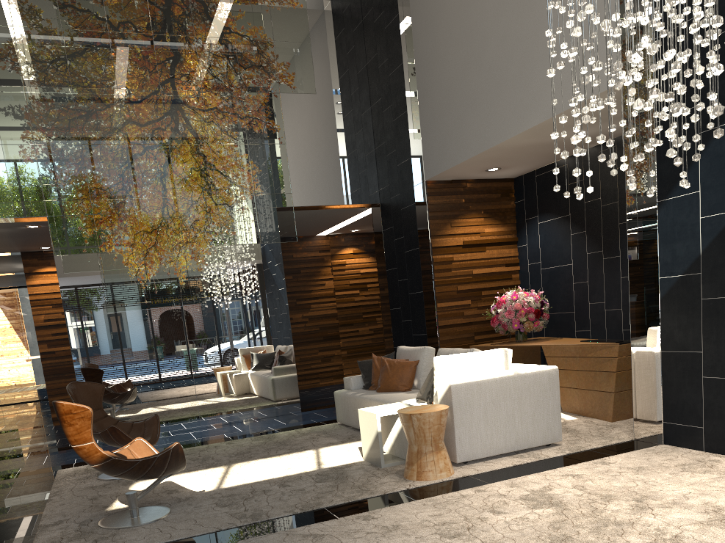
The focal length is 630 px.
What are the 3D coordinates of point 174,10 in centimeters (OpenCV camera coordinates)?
(-205, -276, 777)

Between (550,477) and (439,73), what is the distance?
5086 millimetres

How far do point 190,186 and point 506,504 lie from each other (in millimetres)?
5358

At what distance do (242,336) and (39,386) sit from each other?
32.0 feet

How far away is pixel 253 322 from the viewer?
8.63 m

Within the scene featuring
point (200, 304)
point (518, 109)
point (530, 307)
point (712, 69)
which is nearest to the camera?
point (712, 69)

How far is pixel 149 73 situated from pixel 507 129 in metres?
3.91

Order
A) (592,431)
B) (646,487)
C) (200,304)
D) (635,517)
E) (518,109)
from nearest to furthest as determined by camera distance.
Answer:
(635,517)
(646,487)
(592,431)
(518,109)
(200,304)

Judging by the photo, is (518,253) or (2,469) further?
(518,253)

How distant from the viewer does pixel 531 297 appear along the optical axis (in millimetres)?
7545

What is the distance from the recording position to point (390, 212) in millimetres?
9225

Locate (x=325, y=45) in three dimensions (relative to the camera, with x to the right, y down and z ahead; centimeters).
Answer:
(-49, -294, 944)

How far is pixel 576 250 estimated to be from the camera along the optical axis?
7647 millimetres

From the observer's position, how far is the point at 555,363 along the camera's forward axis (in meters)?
6.72

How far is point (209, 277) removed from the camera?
298 inches

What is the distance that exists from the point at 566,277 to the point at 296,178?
3.80m

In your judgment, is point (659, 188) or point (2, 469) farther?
point (2, 469)

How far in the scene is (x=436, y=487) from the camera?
4.29 metres

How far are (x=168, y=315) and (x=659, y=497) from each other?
6.35 meters

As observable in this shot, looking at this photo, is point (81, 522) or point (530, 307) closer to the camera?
point (81, 522)

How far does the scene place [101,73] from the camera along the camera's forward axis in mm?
7394

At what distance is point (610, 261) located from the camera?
717 centimetres

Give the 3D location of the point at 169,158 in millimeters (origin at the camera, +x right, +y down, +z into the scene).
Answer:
(-2157, -1223, 7557)
